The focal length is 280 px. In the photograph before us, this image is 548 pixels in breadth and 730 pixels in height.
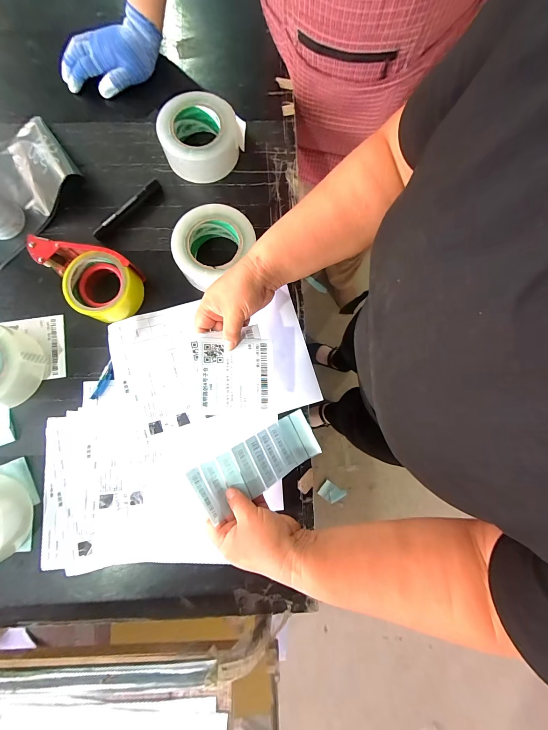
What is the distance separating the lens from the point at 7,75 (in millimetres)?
536

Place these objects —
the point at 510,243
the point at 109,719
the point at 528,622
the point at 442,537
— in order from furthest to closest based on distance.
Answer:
the point at 109,719 → the point at 442,537 → the point at 528,622 → the point at 510,243

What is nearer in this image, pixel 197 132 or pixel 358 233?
pixel 358 233

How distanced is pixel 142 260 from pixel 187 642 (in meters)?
0.580

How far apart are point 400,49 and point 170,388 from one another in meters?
0.601

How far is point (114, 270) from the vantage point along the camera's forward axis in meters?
0.429

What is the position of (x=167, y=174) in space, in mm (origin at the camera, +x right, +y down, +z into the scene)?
(-186, -335, 493)

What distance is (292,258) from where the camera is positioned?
336 mm

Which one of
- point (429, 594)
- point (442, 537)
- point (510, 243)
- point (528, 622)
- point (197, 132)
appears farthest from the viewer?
point (197, 132)

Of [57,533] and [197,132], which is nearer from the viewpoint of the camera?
[57,533]

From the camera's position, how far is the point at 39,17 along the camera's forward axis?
559 millimetres

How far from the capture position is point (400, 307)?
0.705ft

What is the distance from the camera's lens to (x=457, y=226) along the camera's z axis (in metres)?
0.179

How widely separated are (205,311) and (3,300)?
1.191ft

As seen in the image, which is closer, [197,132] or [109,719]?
[109,719]

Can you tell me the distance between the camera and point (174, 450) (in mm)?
425

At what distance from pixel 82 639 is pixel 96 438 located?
0.271 meters

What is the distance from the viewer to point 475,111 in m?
0.165

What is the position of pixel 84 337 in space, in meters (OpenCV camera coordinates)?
(-0.303, -0.044, 0.450)

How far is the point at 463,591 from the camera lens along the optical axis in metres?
0.252

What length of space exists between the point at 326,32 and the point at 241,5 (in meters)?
0.304

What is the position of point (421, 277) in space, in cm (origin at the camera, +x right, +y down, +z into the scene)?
(10.5, -6.2, 20.0)

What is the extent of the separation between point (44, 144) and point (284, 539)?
2.319 ft
